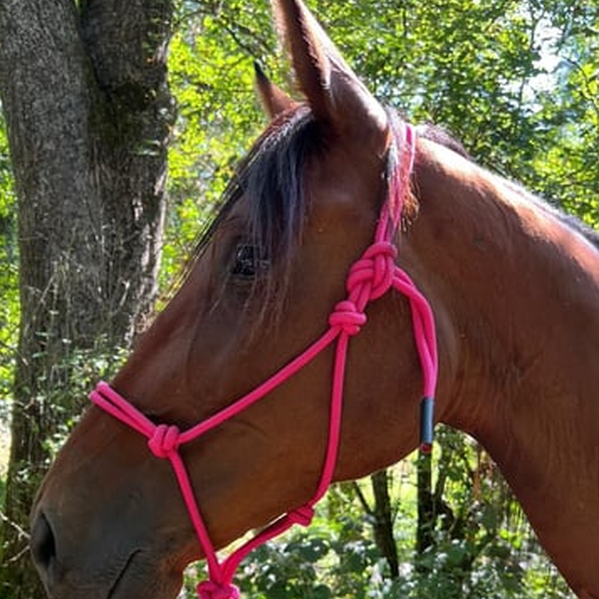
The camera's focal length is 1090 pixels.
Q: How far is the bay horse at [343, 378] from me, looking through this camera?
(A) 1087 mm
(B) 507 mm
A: (A) 1087 mm
